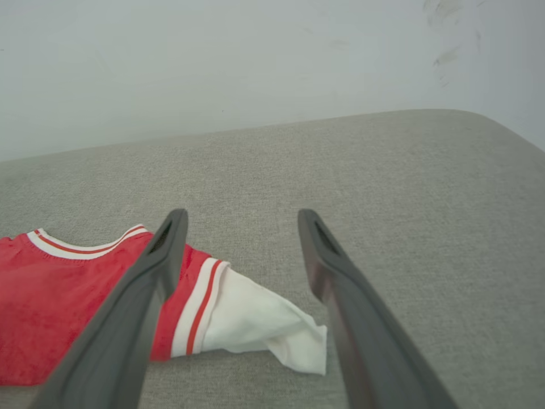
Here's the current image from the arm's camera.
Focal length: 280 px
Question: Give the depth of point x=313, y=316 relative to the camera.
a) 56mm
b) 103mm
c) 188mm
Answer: c

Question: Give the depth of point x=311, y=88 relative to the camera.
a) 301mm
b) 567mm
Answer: b

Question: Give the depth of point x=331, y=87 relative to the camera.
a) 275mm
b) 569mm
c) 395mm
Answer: b

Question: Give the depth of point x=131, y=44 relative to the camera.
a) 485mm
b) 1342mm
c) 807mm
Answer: a

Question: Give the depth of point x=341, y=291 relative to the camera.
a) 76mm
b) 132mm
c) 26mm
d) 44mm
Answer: a

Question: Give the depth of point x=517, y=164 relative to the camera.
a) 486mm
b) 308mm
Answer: b

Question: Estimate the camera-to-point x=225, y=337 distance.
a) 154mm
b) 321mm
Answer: a

